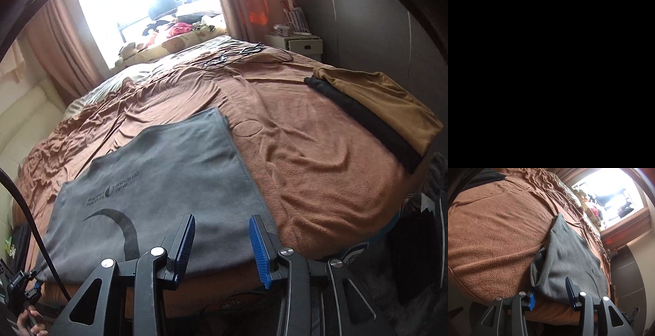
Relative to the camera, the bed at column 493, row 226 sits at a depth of 0.10m.
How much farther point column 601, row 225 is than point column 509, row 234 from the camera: 1.43m.
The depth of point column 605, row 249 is 1.65m.
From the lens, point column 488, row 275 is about 0.08m away.
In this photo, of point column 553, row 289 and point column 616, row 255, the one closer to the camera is point column 553, row 289.
